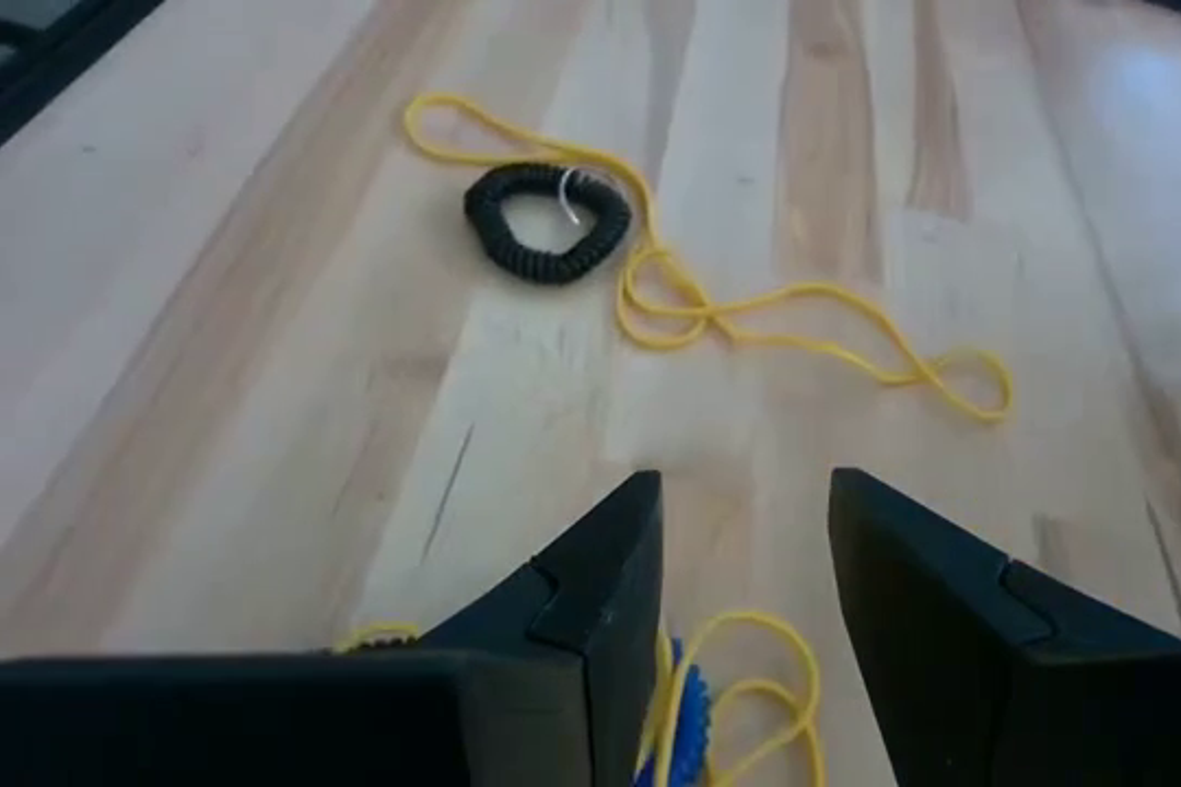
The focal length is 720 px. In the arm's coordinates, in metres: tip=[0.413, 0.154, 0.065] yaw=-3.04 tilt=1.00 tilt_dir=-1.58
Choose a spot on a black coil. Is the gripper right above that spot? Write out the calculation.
Black coil: at (547, 219)
Where the gripper would land: (687, 654)
Offset right in the picture: about -0.048 m
Offset up in the picture: about 0.137 m
Picture right, in the arm's axes = (cos(yaw), sin(yaw)) = (cos(-3.04), sin(-3.04)) = (-0.995, -0.101)
Picture up, in the arm's axes = (-sin(yaw), cos(yaw)) = (0.101, -0.995)
Move = offset right * picture right + offset up * picture up = -0.048 * (-0.995, -0.101) + 0.137 * (0.101, -0.995) = (0.062, -0.131) m
Target = tip + move = (0.413, 0.154) + (0.062, -0.131) = (0.475, 0.023) m
Length of the move = sqrt(0.062^2 + (-0.131)^2) = 0.145 m
Lined up (within 0.02 m)? 0.145 >= 0.02, so no
